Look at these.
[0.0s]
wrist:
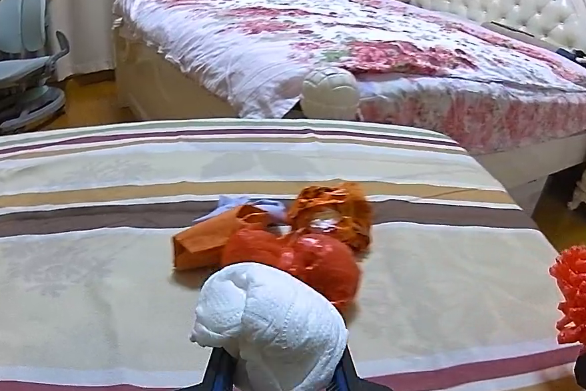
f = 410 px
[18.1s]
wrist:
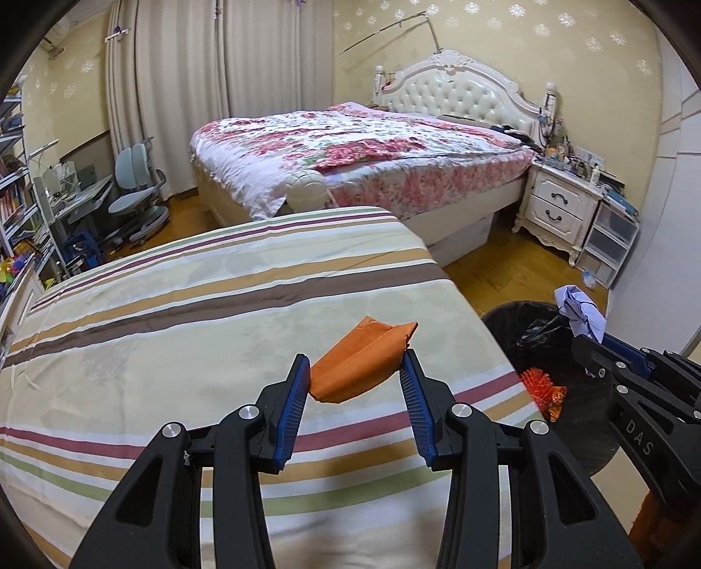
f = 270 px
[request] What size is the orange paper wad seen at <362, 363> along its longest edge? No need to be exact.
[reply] 5cm
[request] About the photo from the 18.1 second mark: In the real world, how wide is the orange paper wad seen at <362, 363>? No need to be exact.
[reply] 3cm
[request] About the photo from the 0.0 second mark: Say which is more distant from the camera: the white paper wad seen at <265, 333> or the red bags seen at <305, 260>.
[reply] The red bags
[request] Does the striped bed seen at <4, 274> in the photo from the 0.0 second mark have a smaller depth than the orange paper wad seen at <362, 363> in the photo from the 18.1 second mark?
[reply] No
